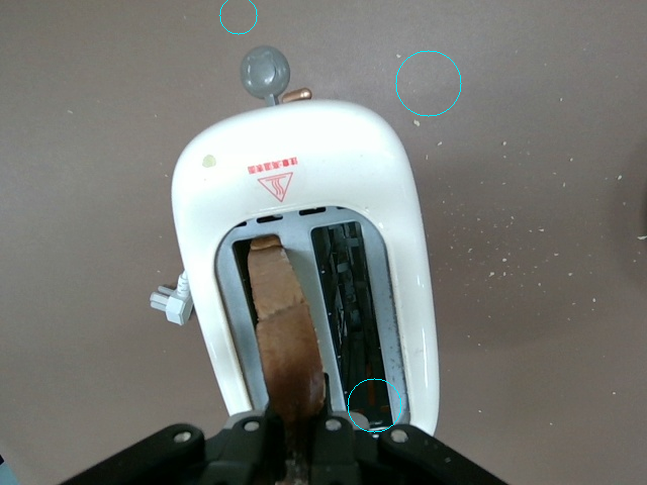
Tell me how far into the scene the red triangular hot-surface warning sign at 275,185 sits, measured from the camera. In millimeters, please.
Estimated at 188mm.

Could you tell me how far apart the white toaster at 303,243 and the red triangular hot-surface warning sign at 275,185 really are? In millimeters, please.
Approximately 33mm.

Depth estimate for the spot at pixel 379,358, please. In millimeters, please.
The spot at pixel 379,358 sits about 221mm away.

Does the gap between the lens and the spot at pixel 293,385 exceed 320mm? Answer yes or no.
no

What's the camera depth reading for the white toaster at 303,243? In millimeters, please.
Looks like 201mm.

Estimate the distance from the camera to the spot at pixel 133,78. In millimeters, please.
Estimated at 333mm.

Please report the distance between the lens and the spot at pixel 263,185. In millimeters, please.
It's about 188mm away.

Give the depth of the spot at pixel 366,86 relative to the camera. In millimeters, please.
About 325mm from the camera.

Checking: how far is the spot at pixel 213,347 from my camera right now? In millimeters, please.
Approximately 218mm.

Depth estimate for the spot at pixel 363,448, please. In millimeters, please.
That's 112mm.

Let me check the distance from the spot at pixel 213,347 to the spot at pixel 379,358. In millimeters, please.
Looks like 93mm.

